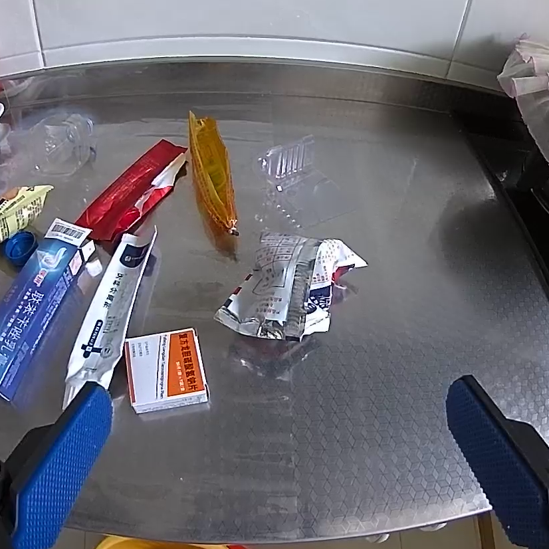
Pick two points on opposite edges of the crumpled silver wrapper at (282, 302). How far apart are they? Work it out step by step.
Actual span: about 7.9 cm
Edges: (262, 338), (320, 238)
Span in pixels = sqrt((320 - 262)^2 + (338 - 238)^2) = 116 px
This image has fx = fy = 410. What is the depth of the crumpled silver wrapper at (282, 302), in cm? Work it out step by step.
Depth = focal length * actual span / span in pixels = 410 * 7.9 / 116 = 27.9 cm
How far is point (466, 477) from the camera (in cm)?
23.3
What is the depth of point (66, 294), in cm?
29.9
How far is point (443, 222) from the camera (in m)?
0.39
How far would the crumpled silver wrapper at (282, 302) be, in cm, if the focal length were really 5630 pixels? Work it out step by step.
Depth = focal length * actual span / span in pixels = 5630 * 7.9 / 116 = 383.4 cm
